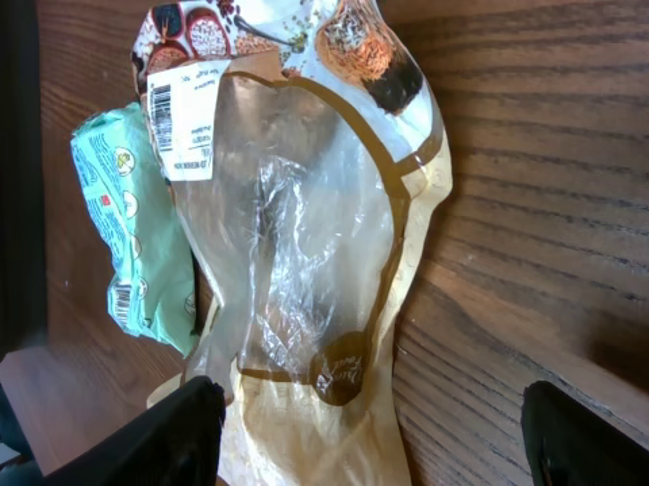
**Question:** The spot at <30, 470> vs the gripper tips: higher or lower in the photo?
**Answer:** The spot at <30, 470> is lower in the photo.

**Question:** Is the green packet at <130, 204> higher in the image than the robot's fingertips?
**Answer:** Yes.

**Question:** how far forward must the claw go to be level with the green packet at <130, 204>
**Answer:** 11.1 cm forward.

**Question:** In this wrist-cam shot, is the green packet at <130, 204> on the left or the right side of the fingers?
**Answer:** The green packet at <130, 204>? left.

